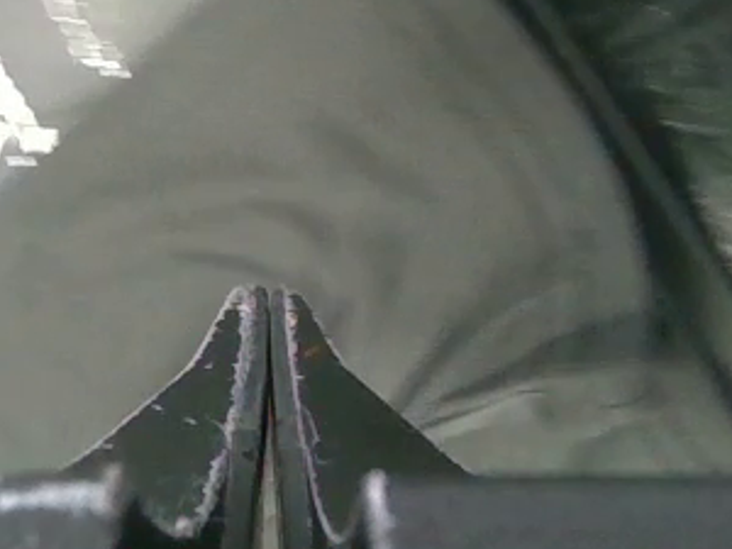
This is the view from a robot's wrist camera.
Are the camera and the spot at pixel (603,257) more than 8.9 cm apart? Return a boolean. True
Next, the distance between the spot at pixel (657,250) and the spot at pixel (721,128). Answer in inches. Approximately 1.0 in.
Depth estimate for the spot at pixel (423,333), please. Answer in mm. Approximately 213 mm.
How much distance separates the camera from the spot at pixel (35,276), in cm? Approximately 26.5 cm.
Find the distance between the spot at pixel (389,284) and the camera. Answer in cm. Approximately 21.2 cm.
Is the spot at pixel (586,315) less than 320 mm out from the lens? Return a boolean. True
